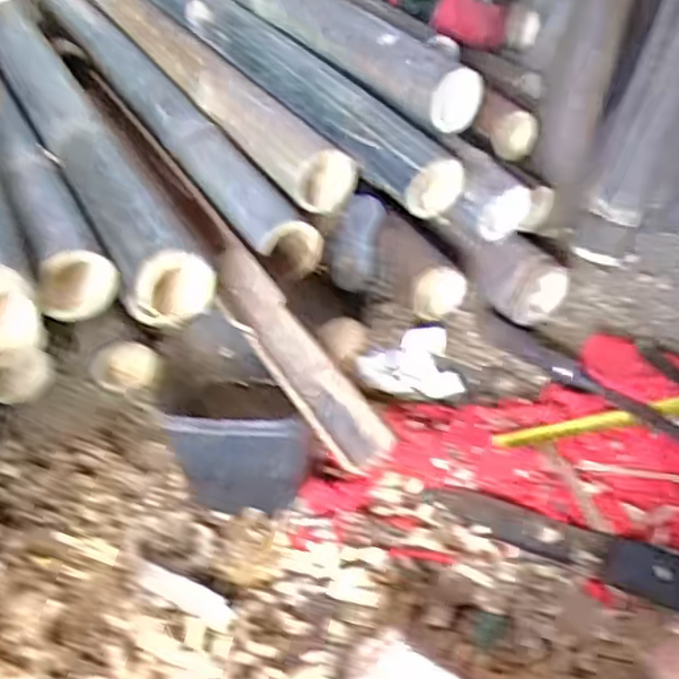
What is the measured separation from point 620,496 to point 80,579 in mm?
408

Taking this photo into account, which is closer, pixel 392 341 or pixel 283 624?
pixel 283 624

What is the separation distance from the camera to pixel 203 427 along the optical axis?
0.53m

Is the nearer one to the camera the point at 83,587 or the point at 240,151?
the point at 83,587

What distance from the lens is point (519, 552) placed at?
0.58m

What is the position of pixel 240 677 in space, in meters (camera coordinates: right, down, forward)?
(-0.063, 0.217, 0.519)

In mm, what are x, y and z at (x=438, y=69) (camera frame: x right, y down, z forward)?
(83, -227, 644)

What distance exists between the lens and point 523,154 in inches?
31.51

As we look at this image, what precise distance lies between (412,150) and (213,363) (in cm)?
23.2

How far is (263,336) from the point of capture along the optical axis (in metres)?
0.57

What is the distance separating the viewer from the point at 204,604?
0.55 m

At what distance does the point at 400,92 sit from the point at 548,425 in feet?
1.03

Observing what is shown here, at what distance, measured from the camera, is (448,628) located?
0.54 m

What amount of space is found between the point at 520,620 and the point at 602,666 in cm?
5.9

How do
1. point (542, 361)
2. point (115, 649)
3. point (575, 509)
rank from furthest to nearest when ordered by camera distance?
1. point (542, 361)
2. point (575, 509)
3. point (115, 649)

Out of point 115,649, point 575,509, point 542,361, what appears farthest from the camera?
point 542,361

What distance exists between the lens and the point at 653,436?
0.63 meters

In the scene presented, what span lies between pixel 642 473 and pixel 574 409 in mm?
75

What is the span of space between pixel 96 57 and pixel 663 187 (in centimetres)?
63.2

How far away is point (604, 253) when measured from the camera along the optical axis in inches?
31.72

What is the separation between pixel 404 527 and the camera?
1.961 feet

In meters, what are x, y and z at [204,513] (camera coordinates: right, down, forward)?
(-0.104, 0.134, 0.621)

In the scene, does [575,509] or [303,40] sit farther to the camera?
[303,40]
